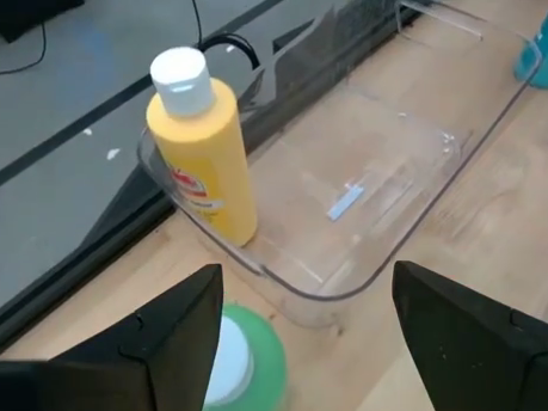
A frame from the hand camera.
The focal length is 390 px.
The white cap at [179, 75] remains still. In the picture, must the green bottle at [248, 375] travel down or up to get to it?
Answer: up
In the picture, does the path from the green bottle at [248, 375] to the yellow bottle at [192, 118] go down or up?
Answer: up
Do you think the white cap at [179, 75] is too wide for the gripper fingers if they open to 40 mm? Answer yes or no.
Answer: no
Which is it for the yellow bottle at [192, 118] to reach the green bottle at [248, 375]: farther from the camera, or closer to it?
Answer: closer
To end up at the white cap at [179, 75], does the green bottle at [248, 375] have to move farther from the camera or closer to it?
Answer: farther
